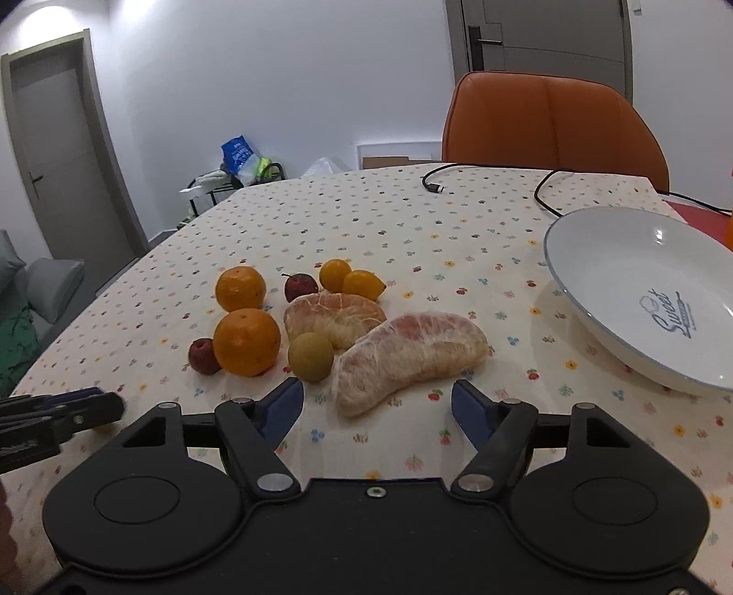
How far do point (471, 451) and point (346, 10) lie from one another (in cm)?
181.6

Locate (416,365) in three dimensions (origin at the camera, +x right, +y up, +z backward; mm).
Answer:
(20, -32, -173)

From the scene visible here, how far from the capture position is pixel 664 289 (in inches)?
7.66

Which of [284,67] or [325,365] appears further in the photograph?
[284,67]

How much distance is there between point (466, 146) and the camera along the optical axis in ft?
1.617

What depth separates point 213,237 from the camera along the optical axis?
39.1cm

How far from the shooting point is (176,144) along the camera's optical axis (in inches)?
73.18

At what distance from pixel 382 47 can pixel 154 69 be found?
61.89 inches

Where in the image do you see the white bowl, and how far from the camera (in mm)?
(596, 321), 139 mm

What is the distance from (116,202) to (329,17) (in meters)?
2.010

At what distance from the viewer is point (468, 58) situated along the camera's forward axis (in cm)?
121.4

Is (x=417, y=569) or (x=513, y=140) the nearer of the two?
(x=417, y=569)

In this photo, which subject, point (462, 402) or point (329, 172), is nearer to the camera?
point (462, 402)

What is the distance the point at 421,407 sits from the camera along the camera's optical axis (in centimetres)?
16.4

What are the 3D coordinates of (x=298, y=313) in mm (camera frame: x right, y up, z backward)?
(-50, -6, -217)

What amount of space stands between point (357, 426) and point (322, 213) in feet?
0.936

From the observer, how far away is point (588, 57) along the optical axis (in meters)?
1.017

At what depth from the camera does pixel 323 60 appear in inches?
54.34
